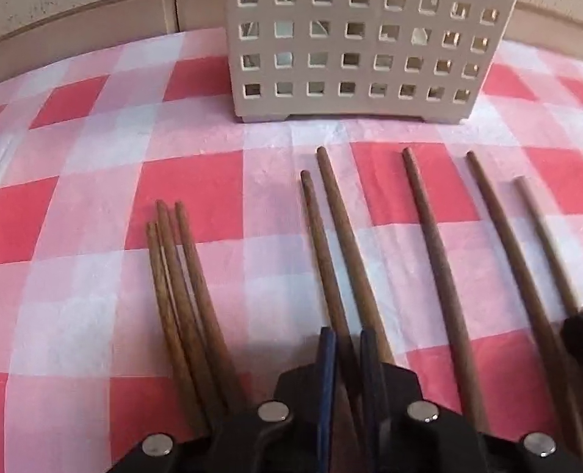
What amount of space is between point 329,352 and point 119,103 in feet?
0.727

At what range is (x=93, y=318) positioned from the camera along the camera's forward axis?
0.140 meters

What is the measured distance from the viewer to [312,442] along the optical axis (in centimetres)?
7.2

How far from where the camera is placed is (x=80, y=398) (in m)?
0.120

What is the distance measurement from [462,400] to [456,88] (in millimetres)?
165

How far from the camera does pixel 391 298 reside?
143 mm

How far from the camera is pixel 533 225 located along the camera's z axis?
0.542 feet

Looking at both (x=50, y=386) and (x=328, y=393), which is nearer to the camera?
(x=328, y=393)

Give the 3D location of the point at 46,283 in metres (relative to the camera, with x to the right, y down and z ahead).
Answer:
(-0.117, 0.021, 0.150)

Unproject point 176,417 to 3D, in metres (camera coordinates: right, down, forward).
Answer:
(-0.043, 0.063, 0.118)

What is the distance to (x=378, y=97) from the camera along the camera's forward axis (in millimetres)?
196

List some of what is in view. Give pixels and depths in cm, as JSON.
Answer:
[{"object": "wooden chopsticks", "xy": [434, 247], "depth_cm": 15.5}, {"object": "checked tablecloth", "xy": [45, 225], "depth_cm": 17.0}, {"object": "cream perforated holder", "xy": [350, 5], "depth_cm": 15.1}]

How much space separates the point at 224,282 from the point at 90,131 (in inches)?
5.94

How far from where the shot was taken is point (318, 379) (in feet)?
0.307

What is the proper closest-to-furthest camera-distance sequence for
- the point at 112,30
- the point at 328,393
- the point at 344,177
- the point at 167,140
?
the point at 328,393, the point at 344,177, the point at 167,140, the point at 112,30

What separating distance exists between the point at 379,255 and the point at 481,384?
68 millimetres

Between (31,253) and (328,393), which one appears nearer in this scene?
(328,393)

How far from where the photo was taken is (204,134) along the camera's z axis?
20.6 cm
